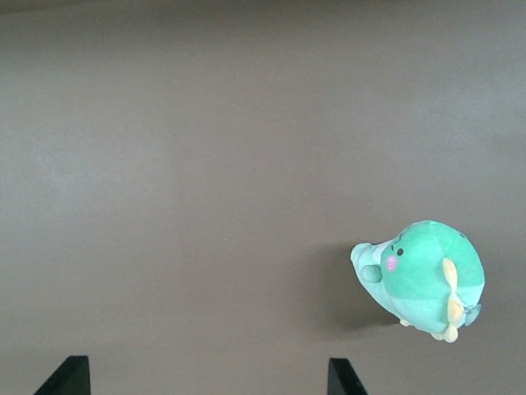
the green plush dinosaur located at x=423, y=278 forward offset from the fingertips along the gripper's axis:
25.5cm
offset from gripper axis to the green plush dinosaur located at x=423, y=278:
right 20.6cm, then down 3.0cm
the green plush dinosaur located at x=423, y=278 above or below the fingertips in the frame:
above
